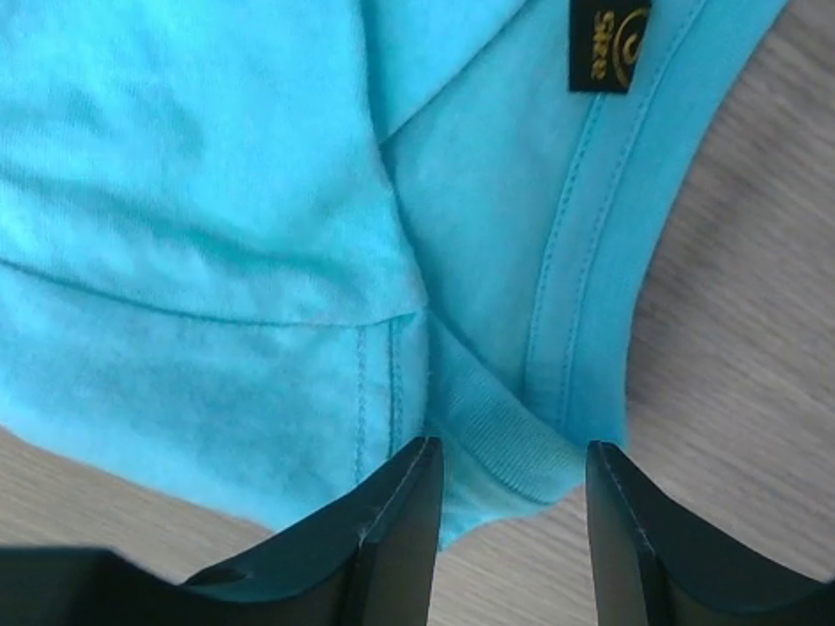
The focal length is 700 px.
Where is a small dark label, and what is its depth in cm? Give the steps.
Position in the image: (609, 22)
Endpoints: (571, 42), (641, 44)
Span in pixels = √((641 − 571)² + (44 − 42)²) = 70 px
Physical span ≈ 1.3 cm
Distance from the camera = focal length × physical span ÷ span in pixels = 700 × 1.3 ÷ 70 = 13.0 cm
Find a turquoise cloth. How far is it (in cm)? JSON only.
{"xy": [298, 214], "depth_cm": 12.8}
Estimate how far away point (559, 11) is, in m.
0.123
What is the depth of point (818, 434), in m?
0.161
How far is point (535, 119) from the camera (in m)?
0.131
